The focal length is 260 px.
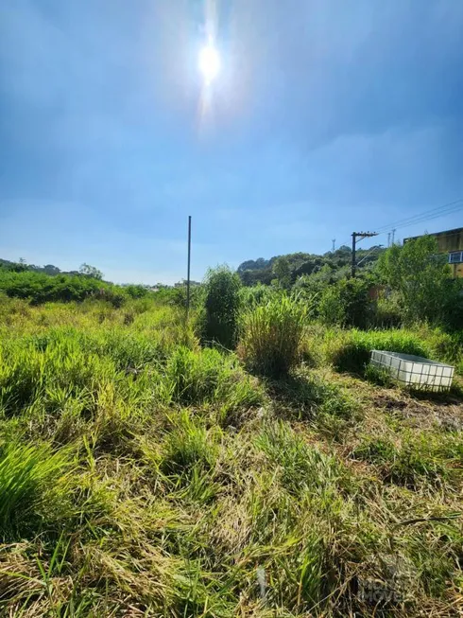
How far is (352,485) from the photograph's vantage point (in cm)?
143

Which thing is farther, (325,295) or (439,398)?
(325,295)

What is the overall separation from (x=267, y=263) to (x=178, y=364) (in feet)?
234

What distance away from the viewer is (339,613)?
3.01 ft

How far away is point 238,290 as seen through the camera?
6094 mm

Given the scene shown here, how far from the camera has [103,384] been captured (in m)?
2.15

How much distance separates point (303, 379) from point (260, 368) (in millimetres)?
576

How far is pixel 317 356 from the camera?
3.90m

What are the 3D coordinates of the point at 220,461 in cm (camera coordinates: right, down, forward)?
(-7, 94, 159)

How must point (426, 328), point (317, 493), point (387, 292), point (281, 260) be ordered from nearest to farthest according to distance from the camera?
point (317, 493), point (426, 328), point (387, 292), point (281, 260)

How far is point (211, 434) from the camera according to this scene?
1856 mm

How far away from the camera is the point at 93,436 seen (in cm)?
165

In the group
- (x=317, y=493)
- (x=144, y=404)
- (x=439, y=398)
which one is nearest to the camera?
(x=317, y=493)

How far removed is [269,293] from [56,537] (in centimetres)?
445

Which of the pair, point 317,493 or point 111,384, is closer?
point 317,493

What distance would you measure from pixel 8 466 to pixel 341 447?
194 cm

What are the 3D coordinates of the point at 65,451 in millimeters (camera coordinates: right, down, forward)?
(-935, 805, 1449)

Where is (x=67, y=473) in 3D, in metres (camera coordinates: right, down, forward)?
(-0.82, 0.82, 1.28)

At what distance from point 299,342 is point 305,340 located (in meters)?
0.35

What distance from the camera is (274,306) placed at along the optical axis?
352cm

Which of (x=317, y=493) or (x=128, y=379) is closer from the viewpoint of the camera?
(x=317, y=493)

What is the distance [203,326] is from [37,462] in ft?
14.1

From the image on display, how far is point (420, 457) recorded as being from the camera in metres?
1.65
